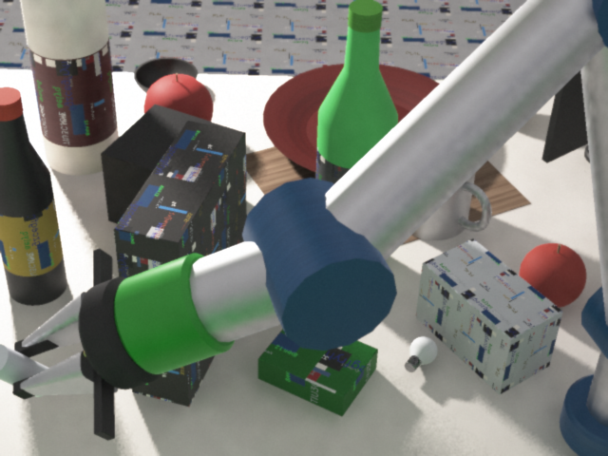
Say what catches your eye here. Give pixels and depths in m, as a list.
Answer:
- bulb [421, 353]: 1.039 m
- box [487, 315]: 1.002 m

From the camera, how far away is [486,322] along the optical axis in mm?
1002

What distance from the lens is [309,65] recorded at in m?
2.973

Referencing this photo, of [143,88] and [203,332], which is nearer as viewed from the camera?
[203,332]

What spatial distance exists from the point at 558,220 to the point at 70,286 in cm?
53.6

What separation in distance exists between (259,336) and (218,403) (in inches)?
3.65

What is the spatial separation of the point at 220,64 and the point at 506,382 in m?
2.071

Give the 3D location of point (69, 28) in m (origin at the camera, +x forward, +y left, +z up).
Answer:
(1.146, 0.244, 0.207)

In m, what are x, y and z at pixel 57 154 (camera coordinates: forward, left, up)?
(1.255, 0.281, 0.084)

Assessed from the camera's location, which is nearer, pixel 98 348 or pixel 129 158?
pixel 98 348

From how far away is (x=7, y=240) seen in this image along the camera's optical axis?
105.3cm

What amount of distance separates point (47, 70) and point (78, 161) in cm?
12.1

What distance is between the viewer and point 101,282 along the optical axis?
0.697 meters

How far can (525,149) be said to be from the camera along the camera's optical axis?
52.33 inches

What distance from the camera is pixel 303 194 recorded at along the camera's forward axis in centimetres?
62.5

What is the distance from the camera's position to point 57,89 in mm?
1193

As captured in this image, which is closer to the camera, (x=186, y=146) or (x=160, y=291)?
(x=160, y=291)

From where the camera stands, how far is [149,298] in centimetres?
63.8
